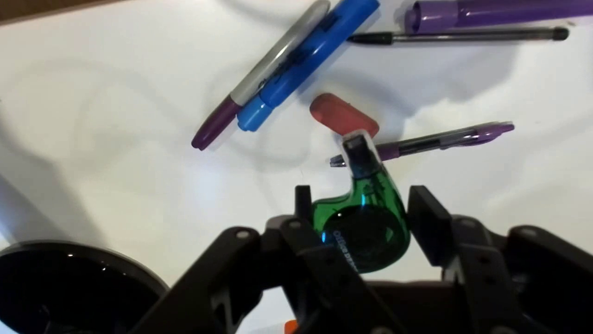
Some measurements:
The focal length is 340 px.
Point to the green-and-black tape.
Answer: [365, 239]
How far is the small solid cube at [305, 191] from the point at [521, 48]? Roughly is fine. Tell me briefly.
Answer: I can't spot any small solid cube.
